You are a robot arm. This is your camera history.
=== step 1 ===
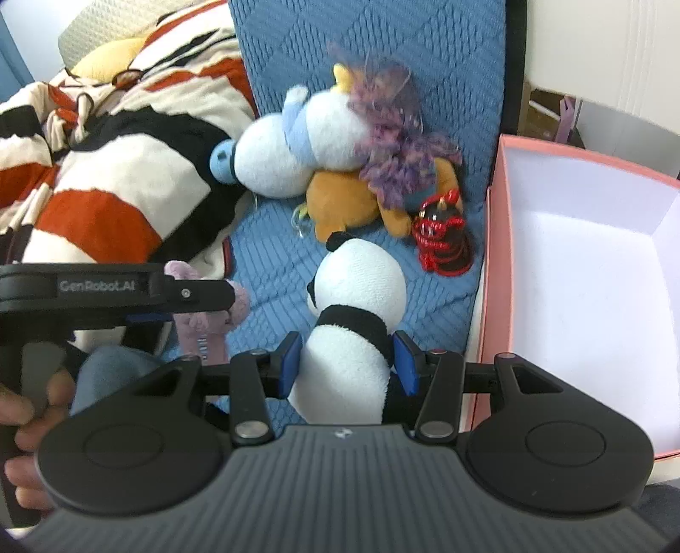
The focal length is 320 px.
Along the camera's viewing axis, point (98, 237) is 0.279 m out.
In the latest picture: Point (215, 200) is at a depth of 0.421 m.
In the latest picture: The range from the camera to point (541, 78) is 0.248 m.
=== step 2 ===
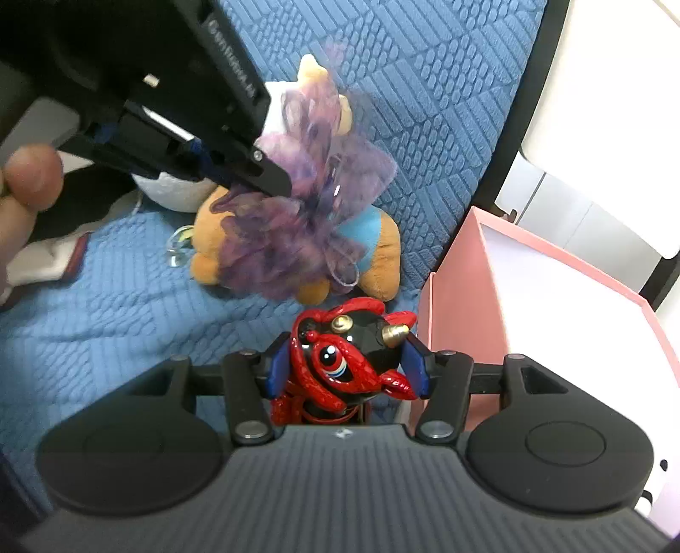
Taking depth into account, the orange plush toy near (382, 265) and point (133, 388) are 0.226 m apart.
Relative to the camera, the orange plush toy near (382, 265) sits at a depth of 0.272 m.
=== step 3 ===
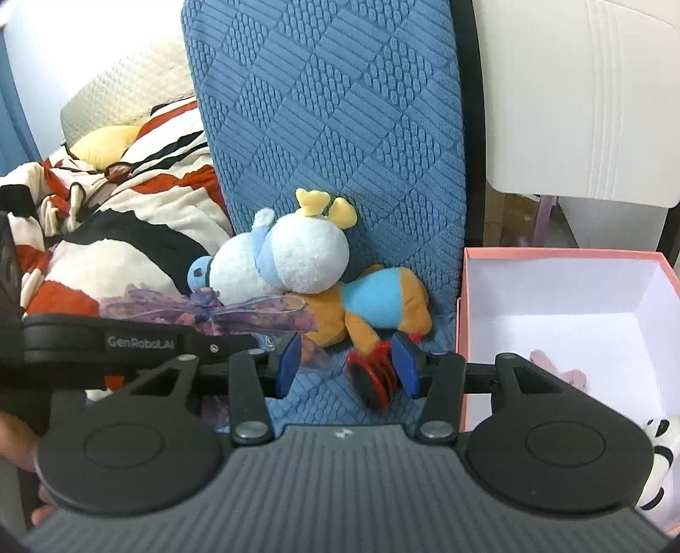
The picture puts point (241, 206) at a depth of 0.429 m.
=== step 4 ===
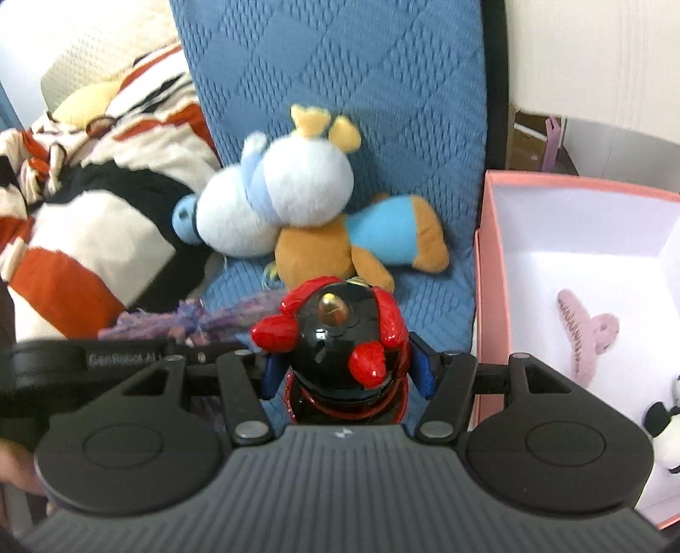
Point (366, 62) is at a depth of 0.263 m.
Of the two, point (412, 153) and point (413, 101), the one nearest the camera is point (413, 101).
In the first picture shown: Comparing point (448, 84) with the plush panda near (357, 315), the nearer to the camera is the plush panda near (357, 315).
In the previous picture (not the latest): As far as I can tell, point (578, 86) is 0.196 m from the camera.
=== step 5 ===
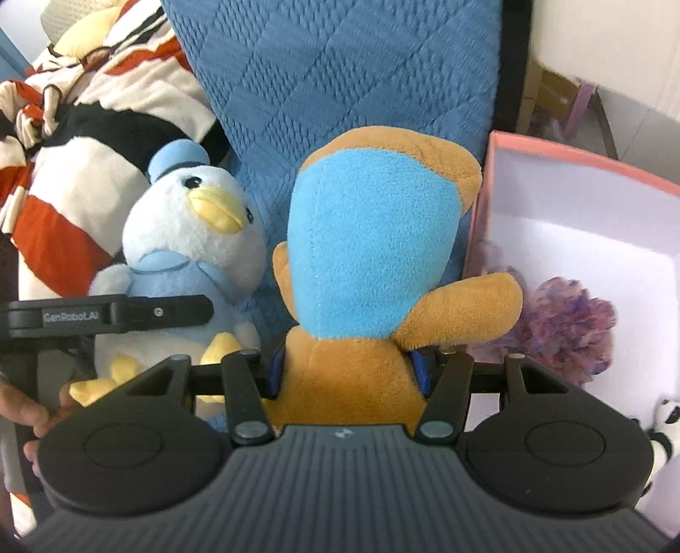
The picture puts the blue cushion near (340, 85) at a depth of 0.283 m.
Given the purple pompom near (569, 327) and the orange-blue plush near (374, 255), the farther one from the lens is the purple pompom.
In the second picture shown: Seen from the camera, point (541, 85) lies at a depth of 0.207 m.
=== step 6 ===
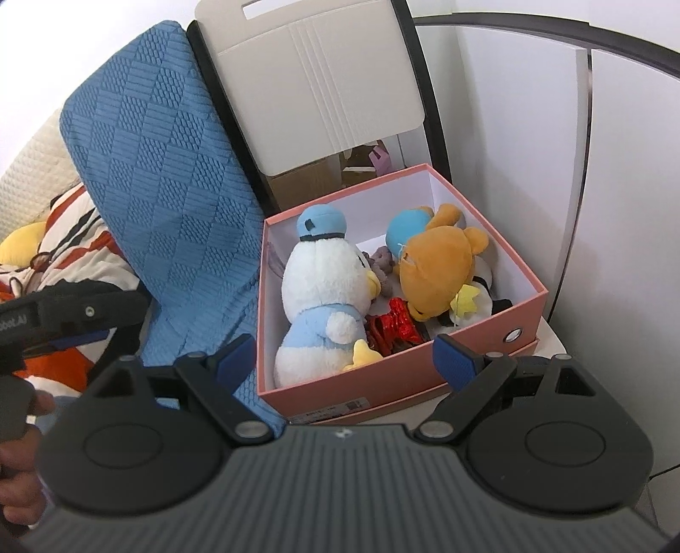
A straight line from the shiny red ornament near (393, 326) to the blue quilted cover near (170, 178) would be 0.431 m long.
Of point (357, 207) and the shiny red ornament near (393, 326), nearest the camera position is the shiny red ornament near (393, 326).
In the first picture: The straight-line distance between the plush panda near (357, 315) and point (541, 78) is 0.330 m.
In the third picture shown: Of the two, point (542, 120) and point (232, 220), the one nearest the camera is point (542, 120).
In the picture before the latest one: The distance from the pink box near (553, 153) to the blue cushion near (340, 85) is 0.215 m.
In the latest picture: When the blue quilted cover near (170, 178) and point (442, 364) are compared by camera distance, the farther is the blue quilted cover near (170, 178).
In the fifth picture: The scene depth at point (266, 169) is 0.410 m.
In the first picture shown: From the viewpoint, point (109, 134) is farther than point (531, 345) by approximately 0.121 m.
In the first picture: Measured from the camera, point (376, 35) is 0.286 m away.
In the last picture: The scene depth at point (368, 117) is 0.392 m.
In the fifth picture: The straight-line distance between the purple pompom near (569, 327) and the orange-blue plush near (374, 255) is 0.194 m.
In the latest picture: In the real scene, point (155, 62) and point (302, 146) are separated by 0.284 m, point to point.
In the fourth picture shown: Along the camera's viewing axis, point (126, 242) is 0.314 m out.
